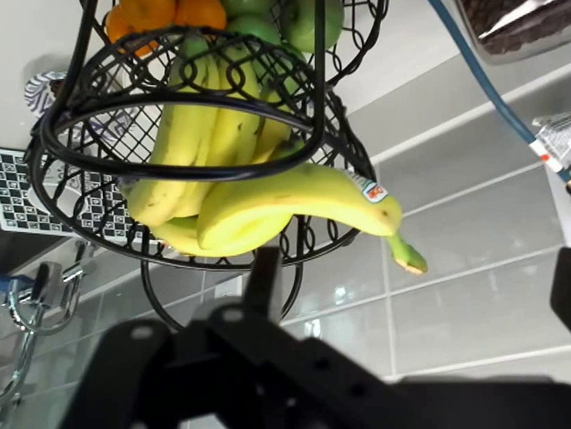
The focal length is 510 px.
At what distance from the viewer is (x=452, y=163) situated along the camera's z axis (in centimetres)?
63.2

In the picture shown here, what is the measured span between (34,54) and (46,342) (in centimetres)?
85.5

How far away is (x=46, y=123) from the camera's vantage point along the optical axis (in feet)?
0.916

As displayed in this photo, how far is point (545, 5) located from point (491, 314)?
0.309m

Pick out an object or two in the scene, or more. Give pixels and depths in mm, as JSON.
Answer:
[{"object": "small sticker", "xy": [373, 192], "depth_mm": 338}, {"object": "curved yellow banana", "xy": [317, 189], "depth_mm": 333}]

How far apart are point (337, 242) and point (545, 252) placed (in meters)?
0.236

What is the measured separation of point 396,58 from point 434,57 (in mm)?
53

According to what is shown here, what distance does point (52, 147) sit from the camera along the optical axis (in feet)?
0.841

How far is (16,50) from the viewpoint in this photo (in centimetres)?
71.3

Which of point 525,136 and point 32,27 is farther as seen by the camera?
point 32,27

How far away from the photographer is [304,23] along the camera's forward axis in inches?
21.63

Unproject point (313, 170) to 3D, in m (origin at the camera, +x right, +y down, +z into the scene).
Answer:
(0.019, -0.029, 0.336)

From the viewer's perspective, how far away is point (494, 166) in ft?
1.936

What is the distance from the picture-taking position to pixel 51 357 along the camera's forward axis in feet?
4.181

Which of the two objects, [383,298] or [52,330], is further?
[52,330]

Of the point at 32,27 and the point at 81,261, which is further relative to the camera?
the point at 81,261

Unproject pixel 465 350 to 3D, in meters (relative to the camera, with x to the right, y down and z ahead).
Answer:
(0.197, 0.149, 0.539)

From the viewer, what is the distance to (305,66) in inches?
13.74
